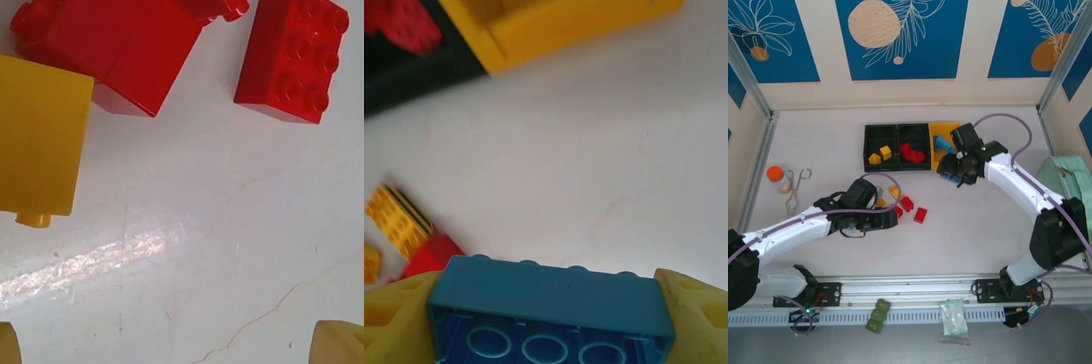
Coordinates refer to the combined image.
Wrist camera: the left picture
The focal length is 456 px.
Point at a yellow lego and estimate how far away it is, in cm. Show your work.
Pixel: (12, 135)
Opposite edges: (1, 211), (26, 60)
Size in pixels = √((26 − 1)² + (211 − 60)²) = 153 px
Physical size ≈ 3.8 cm
Distance = focal length × physical size / size in pixels = 456 × 3.8 / 153 = 11.3 cm
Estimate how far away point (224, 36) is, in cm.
17.8
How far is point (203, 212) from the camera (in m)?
0.187
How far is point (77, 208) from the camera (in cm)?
15.9
